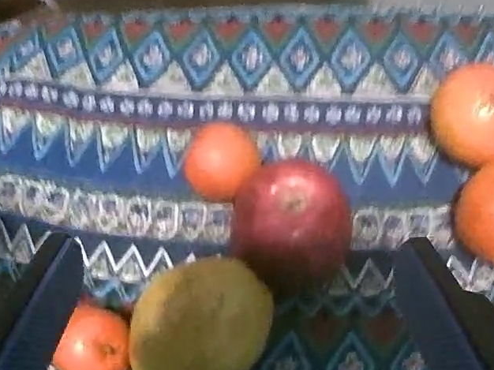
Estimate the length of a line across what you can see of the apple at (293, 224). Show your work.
True span: about 6.7 cm
Endpoints: (244, 184), (342, 264)
Span in the image = sqrt((342 - 244)^2 + (264 - 184)^2) = 127 px
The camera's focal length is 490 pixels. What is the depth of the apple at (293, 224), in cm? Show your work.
Distance from the camera = focal length * true span / span in the image = 490 * 6.7 / 127 = 25.9 cm
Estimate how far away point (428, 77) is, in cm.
32.9
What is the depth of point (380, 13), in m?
0.350
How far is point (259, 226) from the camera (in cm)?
24.5
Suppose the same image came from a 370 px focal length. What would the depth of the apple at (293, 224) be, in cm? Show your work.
Distance from the camera = focal length * true span / span in the image = 370 * 6.7 / 127 = 19.5 cm
